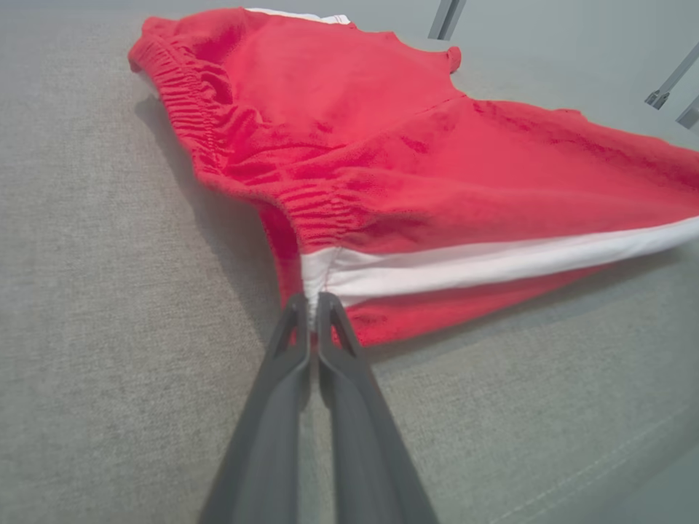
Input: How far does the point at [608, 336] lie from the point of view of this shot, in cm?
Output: Around 19.5 cm.
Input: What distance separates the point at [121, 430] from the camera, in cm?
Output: Around 10.2 cm.
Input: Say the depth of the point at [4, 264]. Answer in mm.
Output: Its depth is about 117 mm.
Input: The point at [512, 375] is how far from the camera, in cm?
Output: Estimated at 16.2 cm.
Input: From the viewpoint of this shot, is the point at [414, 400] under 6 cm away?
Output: no
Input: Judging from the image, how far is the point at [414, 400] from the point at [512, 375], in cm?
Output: 5.1 cm or so.
